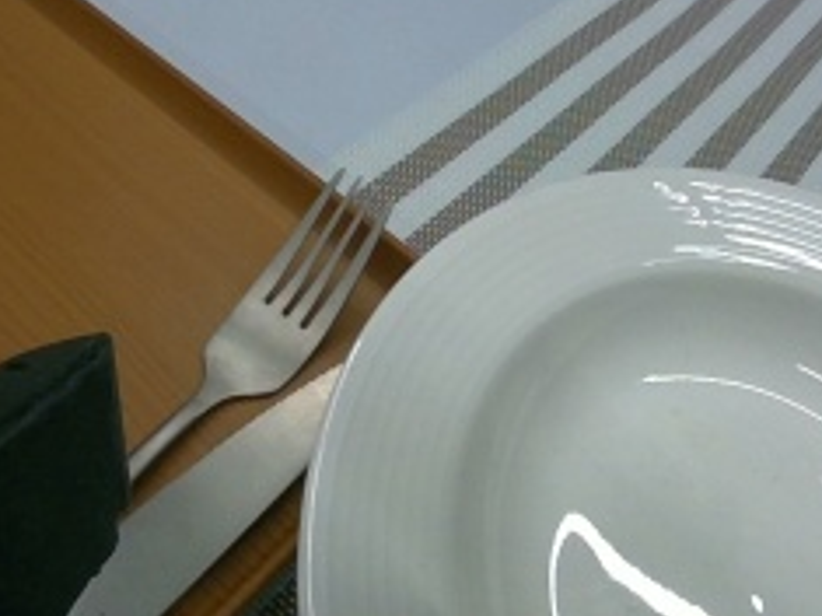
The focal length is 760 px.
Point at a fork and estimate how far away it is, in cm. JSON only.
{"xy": [264, 341], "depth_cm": 19.2}
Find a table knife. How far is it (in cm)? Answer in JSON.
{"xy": [176, 533], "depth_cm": 16.0}
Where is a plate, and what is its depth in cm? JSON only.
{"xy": [603, 558], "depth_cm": 17.2}
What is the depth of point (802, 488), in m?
0.189
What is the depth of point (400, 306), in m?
0.169
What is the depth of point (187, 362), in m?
0.188
